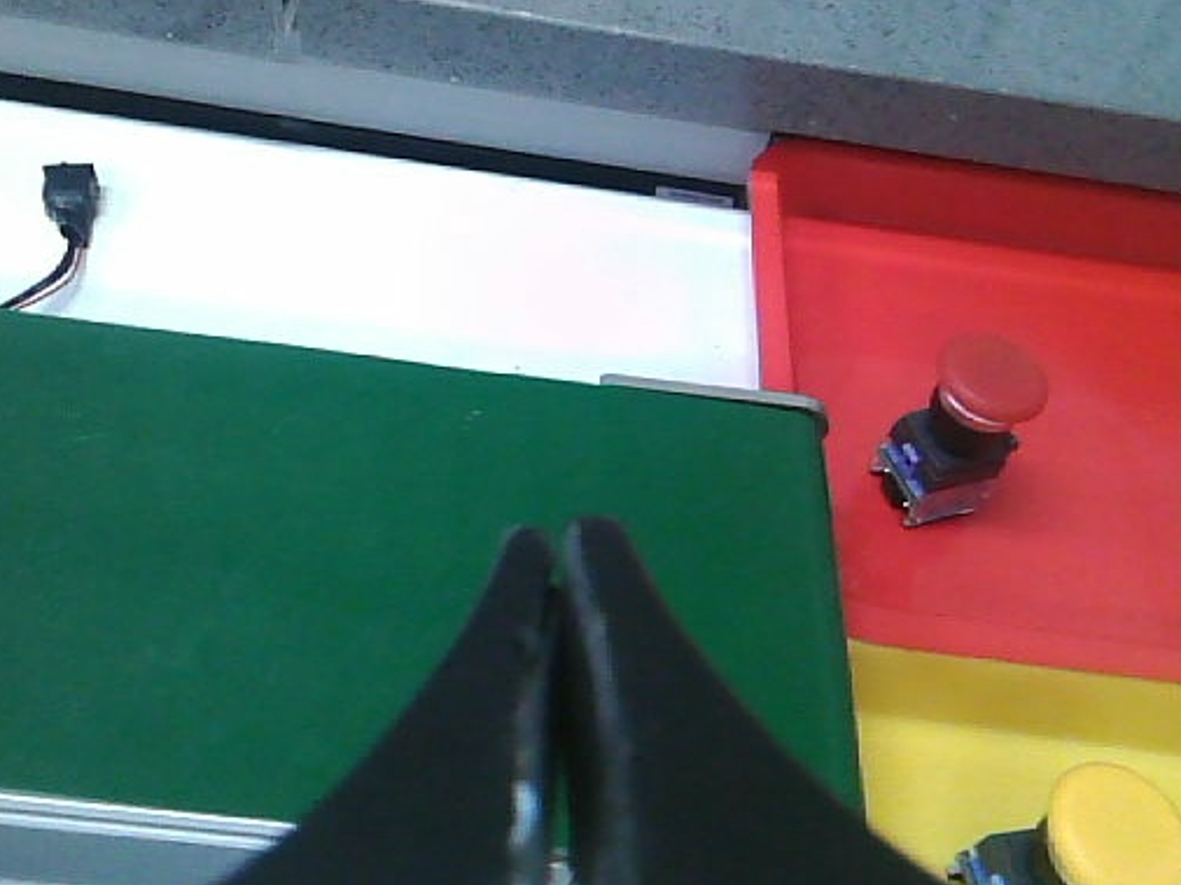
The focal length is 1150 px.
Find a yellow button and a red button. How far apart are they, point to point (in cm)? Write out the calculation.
Yellow button: pixel (1114, 834), depth ≈ 30.1 cm
Red button: pixel (990, 386), depth ≈ 39.7 cm
Difference across the image ≈ 10.9 cm
Depth difference = 39.7 - 30.1 = 9.6 cm
Straight-line distance = √(difference across the image² + depth difference²) = √(10.9² + 9.6²) = 14.5 cm
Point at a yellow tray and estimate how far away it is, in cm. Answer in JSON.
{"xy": [965, 736], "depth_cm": 39.0}
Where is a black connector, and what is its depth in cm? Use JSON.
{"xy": [73, 192], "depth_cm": 49.1}
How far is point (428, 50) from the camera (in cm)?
49.8
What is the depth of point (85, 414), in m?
0.355
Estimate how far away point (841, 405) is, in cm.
48.2
